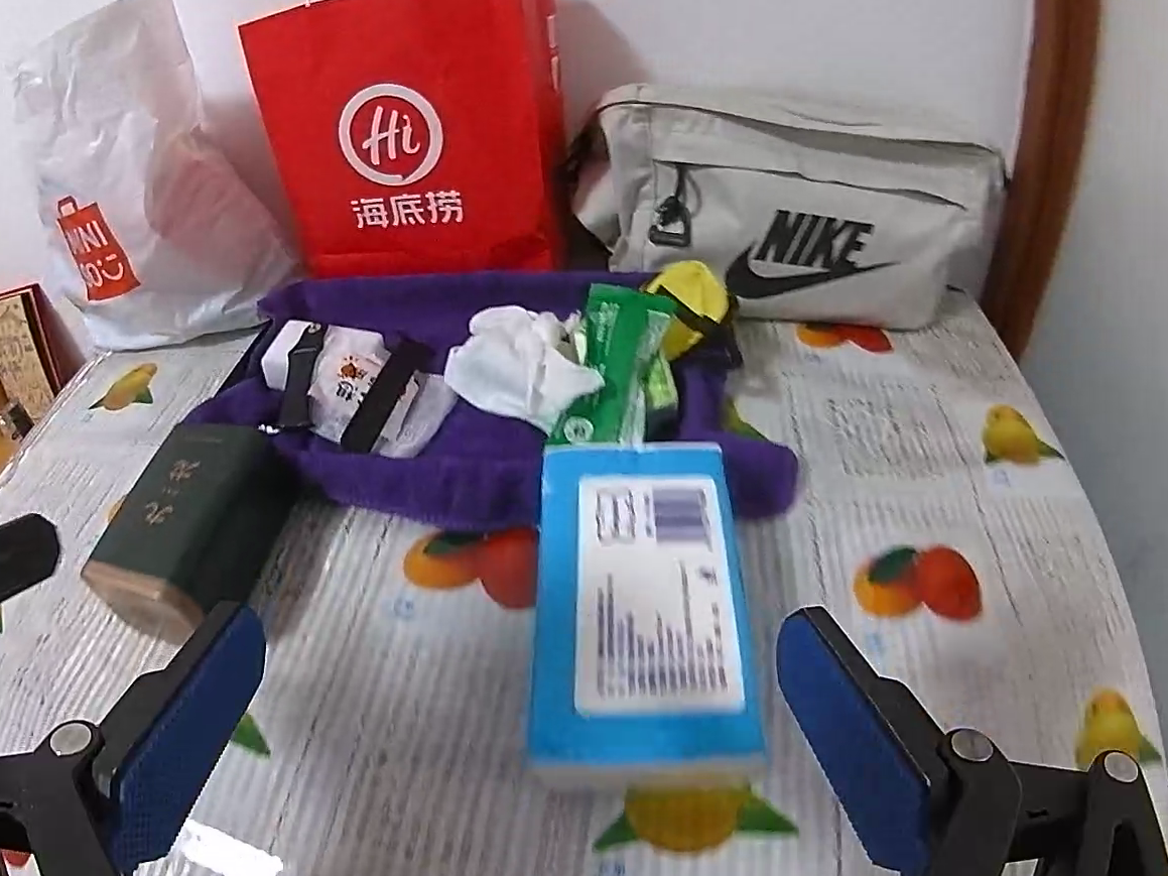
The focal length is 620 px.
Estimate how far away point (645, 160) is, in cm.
43.8
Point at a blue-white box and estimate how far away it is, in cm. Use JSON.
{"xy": [646, 686], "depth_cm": 21.4}
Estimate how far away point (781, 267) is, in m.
0.428
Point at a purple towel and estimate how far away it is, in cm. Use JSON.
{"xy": [478, 477], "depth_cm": 33.2}
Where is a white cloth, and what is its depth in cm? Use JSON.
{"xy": [511, 368], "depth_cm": 39.6}
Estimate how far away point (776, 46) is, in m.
0.443
